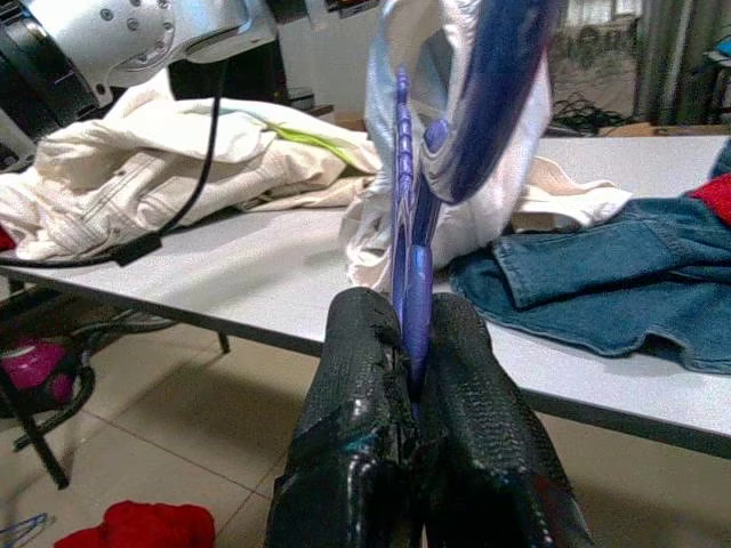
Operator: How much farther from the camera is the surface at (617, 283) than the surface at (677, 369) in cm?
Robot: Roughly 6.7 cm
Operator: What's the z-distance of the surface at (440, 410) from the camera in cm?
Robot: Roughly 6.4 cm
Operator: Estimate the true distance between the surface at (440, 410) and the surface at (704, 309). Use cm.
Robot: Roughly 33.4 cm
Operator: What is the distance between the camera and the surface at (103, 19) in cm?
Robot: Roughly 23.1 cm
